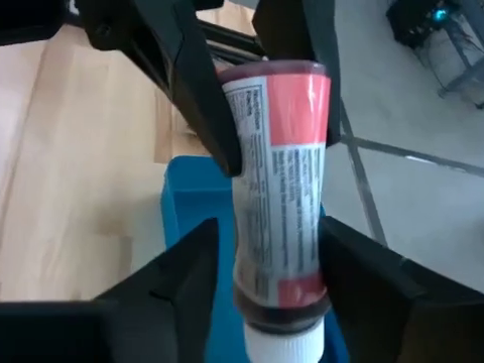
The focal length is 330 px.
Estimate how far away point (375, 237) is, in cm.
176.0
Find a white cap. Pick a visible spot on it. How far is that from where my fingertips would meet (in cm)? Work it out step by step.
Where the fingertips would meet: pixel (275, 234), depth ≈ 10.9 cm
White cap: pixel (297, 348), depth ≈ 10.2 cm
Ahead = object depth − fingertip depth = 10.2 − 10.9 = -0.7 cm
Right of the fingertips ≈ 0.7 cm
Down from the fingertips ≈ 3.4 cm
Total distance = √(ahead² + right² + down²) = √((-0.7)² + 0.7² + 3.4²) = 3.5 cm
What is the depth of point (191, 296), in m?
0.07
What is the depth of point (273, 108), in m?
0.09
